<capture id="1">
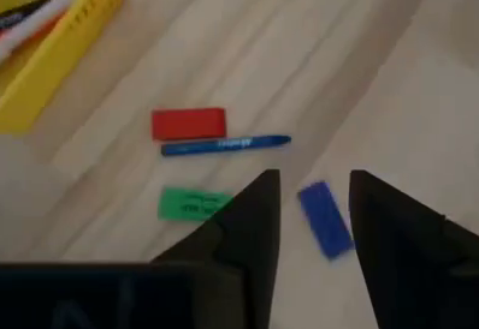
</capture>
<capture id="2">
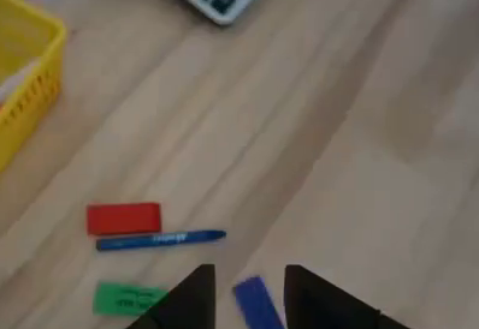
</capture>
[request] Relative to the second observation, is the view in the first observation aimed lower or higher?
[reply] lower
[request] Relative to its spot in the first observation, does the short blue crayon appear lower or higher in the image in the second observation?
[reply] lower
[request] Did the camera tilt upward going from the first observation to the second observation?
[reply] yes
